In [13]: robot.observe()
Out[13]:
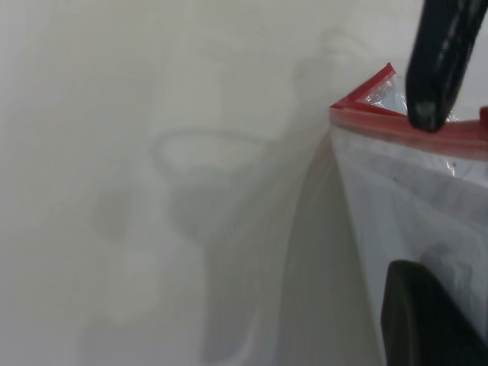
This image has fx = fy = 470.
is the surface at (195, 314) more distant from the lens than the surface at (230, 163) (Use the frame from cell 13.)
No.

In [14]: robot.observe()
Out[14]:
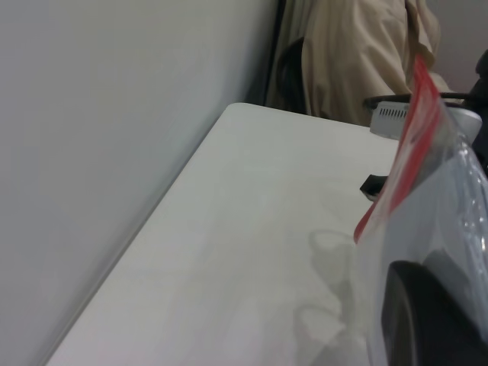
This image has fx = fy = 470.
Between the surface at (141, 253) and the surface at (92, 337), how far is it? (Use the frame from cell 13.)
Around 4.5 centimeters.

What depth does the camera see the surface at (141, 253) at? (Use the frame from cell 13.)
Around 23.3 centimeters.

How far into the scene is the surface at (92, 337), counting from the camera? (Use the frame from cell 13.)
Around 20.6 centimeters.

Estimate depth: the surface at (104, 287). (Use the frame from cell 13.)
Around 22.0 centimeters.

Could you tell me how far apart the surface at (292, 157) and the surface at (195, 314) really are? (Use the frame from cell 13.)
Around 11.5 centimeters.

